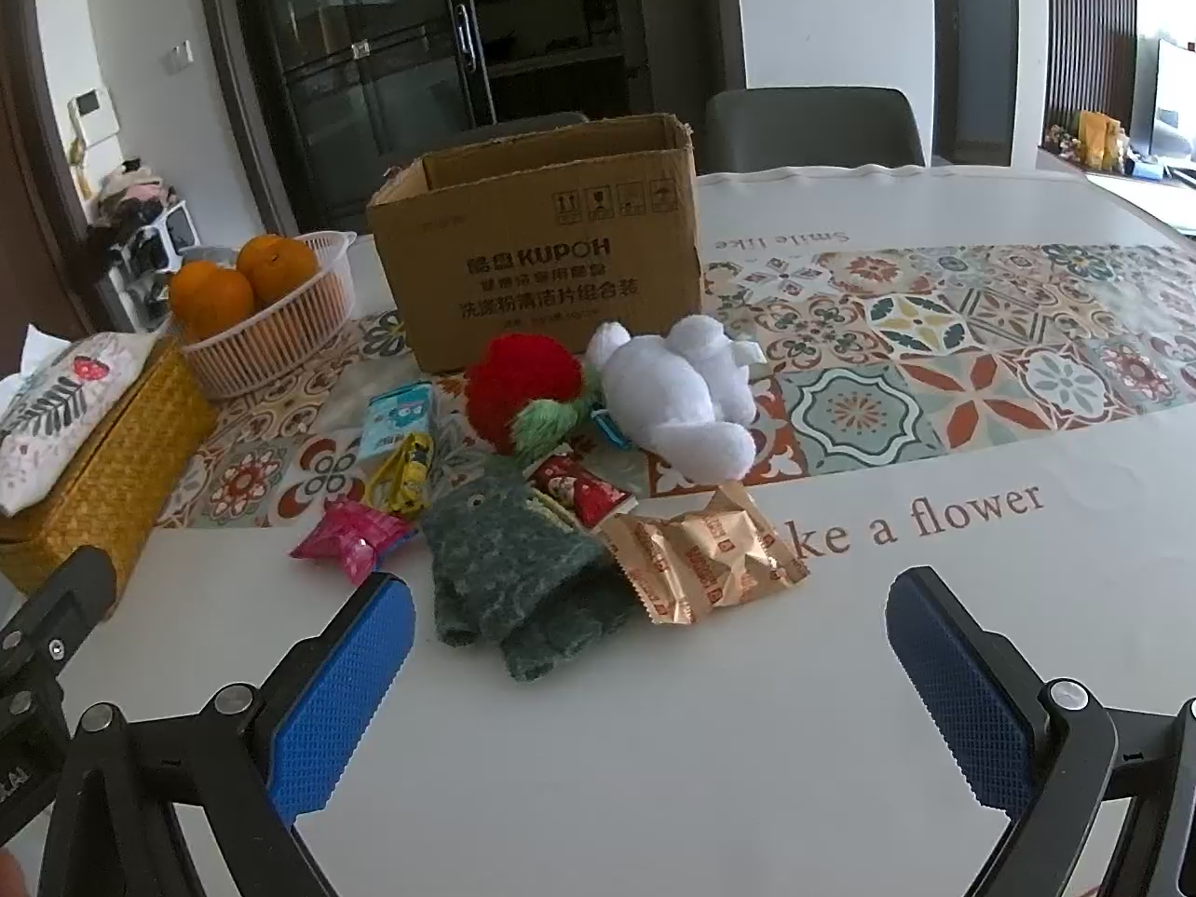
### One statement says the red packet seen at column 353, row 534 is right of the image centre; another says it is left. Which should be accepted, the first or the second?
1) the first
2) the second
2)

### In standard pixel coordinates, does the red packet seen at column 353, row 534 have a larger x-coordinate than the white plush toy?
1) no
2) yes
1)

### If the image is covered over from the bottom upward, is the white plush toy hidden before the gold wrapper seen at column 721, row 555?
1) yes
2) no
2)

